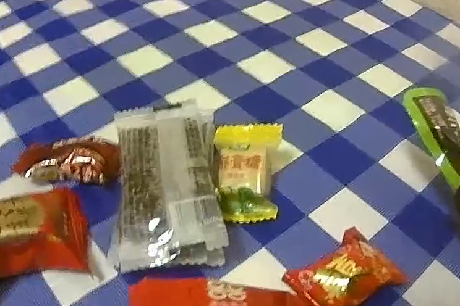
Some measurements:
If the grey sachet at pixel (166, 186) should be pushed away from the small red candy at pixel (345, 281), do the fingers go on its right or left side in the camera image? right
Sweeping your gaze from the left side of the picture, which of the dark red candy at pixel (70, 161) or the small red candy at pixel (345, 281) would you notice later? the small red candy
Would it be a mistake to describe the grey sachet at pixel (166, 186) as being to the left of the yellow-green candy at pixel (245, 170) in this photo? no
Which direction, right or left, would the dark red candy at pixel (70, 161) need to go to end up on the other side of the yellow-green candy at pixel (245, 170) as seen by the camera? right
